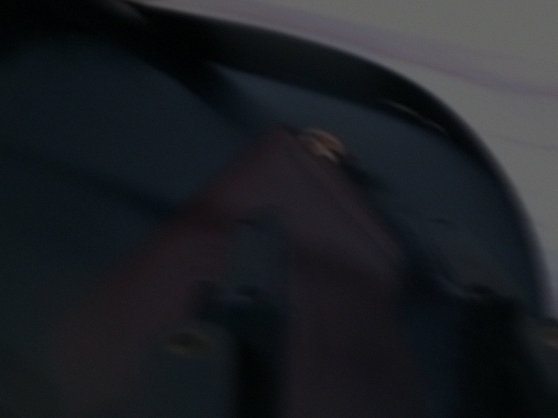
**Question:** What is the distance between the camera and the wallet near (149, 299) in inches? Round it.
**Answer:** 6

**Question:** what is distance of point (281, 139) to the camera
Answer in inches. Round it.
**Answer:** 5

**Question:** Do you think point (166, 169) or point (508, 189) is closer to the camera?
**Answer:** point (508, 189)

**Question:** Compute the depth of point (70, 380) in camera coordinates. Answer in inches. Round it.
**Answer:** 6

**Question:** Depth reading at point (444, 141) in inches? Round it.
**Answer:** 6

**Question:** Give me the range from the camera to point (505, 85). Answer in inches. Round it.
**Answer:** 6

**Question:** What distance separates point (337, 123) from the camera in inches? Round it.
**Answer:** 7

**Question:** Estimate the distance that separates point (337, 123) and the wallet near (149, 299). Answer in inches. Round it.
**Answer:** 3

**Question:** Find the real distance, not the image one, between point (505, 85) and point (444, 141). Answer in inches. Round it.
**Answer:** 1

